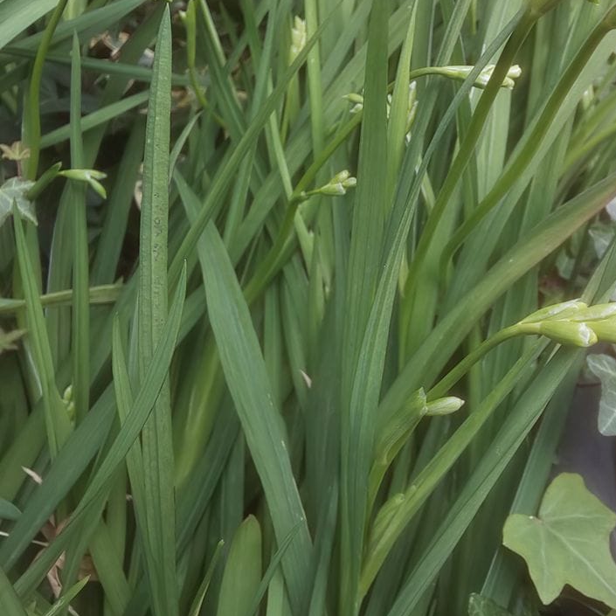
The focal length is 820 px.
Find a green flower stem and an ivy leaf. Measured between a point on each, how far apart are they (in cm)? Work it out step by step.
Green flower stem: at (467, 147), depth ≈ 31.9 cm
Ivy leaf: at (571, 545), depth ≈ 35.0 cm
Offset in the image plane ≈ 17.5 cm
Depth offset = 35.0 − 31.9 = 3.1 cm
Total distance = √(offset in the image plane² + depth offset²) = √(17.5² + 3.1²) = 17.8 cm
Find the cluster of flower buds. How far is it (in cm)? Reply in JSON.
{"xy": [598, 324], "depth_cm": 28.2}
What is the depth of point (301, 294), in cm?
42.9
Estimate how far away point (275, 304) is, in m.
0.428
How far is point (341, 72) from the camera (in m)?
0.510
